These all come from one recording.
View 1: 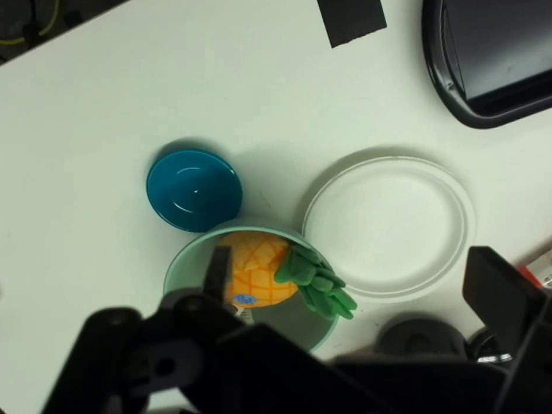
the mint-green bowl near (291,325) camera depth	47.0 centimetres
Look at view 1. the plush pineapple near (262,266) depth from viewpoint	39.0 centimetres
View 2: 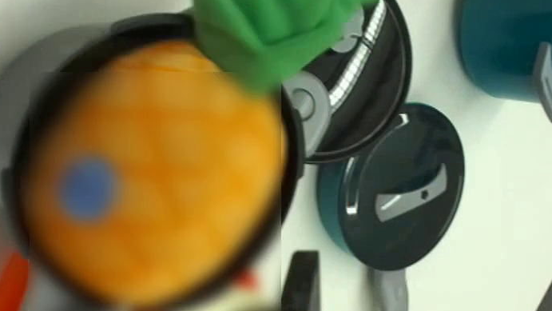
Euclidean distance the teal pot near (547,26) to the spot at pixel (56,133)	28.8 centimetres
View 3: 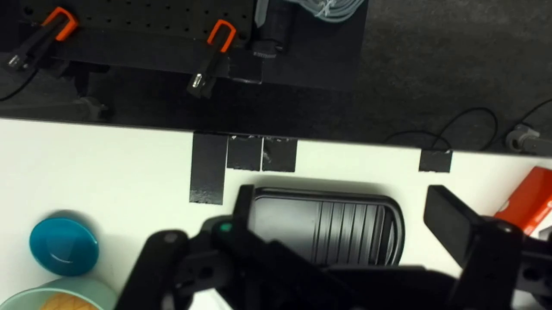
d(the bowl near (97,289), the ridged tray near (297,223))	29.7 centimetres
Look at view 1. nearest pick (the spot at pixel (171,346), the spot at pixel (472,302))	The spot at pixel (171,346)
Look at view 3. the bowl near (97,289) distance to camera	44.3 centimetres
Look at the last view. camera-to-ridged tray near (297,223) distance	48.2 centimetres
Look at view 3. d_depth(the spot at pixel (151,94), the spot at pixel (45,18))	75.1 centimetres
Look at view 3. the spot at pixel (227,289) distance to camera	11.3 centimetres
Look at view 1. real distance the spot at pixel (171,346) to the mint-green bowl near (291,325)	37.2 centimetres
